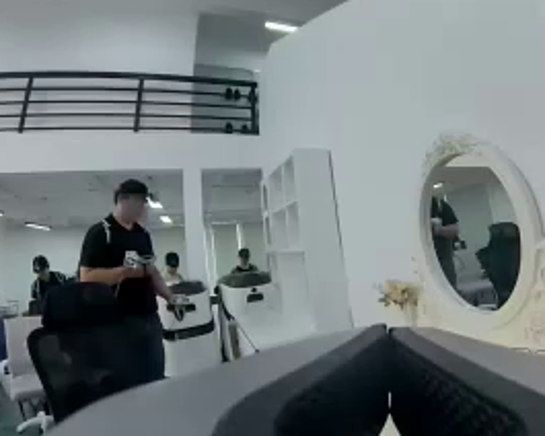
Prompt: Give me the range from the camera to pixel [395, 33]. I need it in centimeters. Return JSON.
Response: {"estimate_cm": 122}

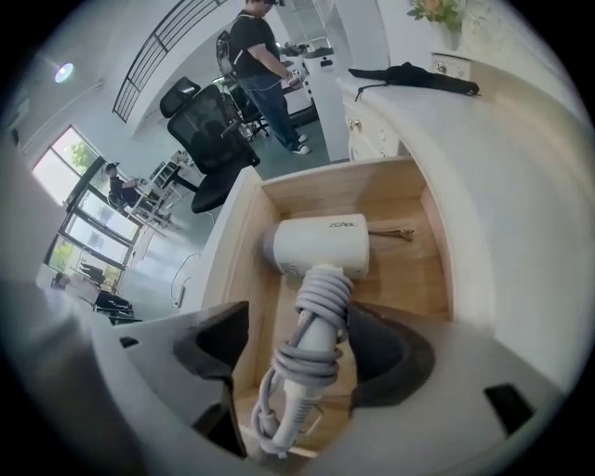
Prompt: Give me the range from the camera to the hairpin seen at [397, 233]. I need it in centimeters. Return JSON.
Response: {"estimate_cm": 16}

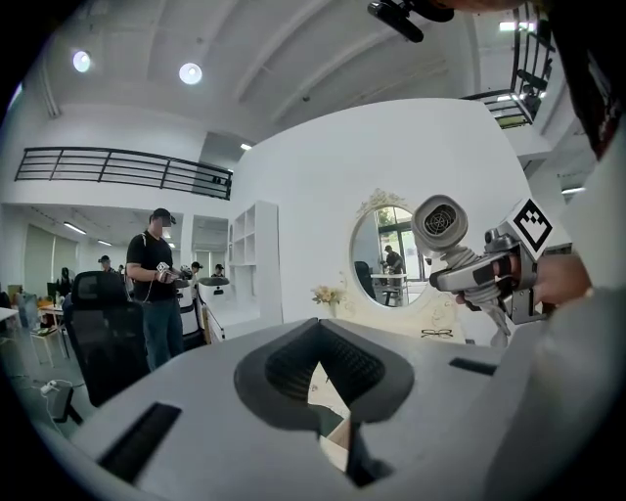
Prompt: Give me the range from the camera to the dryer seen at [442, 228]. I need it in centimeters. Return JSON.
Response: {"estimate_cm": 15}

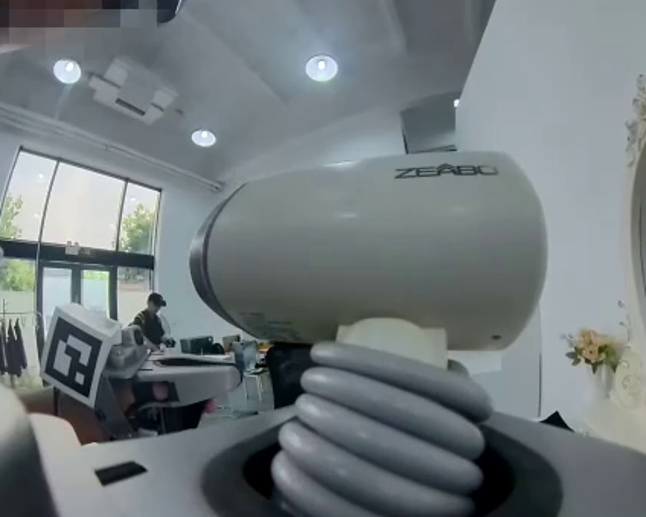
Prompt: Give me the range from the camera to the barrel seen at [381, 263]. I need it in centimeters. Return JSON.
Response: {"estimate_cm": 8}

